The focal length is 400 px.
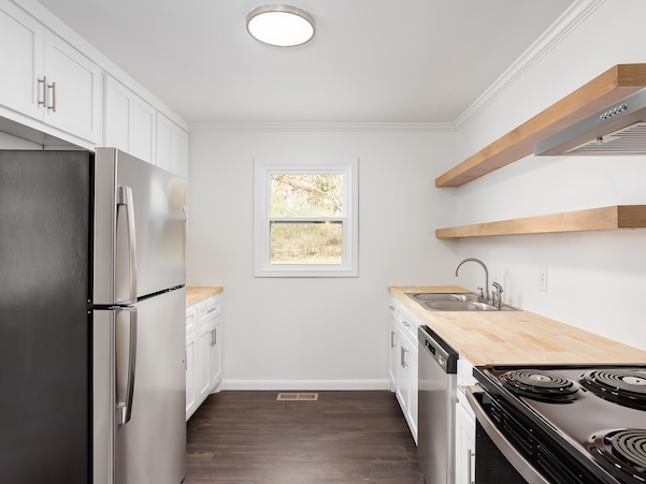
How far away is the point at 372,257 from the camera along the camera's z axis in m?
3.70

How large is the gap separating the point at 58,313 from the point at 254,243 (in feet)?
7.33

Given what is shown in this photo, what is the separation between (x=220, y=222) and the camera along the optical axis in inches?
145

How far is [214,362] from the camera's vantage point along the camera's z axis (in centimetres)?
340

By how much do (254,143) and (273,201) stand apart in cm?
56

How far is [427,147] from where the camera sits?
3.71m

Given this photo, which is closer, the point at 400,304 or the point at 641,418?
the point at 641,418

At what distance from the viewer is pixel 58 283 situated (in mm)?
1474

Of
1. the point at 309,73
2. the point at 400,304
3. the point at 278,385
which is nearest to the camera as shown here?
the point at 309,73

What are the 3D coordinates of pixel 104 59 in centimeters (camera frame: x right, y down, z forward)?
(-127, -107, 231)

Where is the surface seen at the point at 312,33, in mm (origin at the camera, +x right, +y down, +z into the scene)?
(-55, -1058, 2027)

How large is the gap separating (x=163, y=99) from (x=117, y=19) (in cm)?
113

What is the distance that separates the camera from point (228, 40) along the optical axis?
213cm

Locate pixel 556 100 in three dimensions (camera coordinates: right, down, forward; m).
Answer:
(1.21, -0.74, 2.11)

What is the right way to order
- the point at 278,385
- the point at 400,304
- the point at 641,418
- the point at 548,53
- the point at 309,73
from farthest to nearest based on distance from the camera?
the point at 278,385 > the point at 400,304 > the point at 309,73 > the point at 548,53 > the point at 641,418

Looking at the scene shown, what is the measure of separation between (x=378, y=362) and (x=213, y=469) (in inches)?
69.9

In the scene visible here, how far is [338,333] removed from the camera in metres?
3.70

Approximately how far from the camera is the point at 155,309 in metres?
1.82

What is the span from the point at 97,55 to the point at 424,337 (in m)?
2.39

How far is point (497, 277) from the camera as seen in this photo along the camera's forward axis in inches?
114

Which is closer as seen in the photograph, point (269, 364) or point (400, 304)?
point (400, 304)

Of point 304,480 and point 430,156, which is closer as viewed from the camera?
point 304,480

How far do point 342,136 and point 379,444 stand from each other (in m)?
2.54
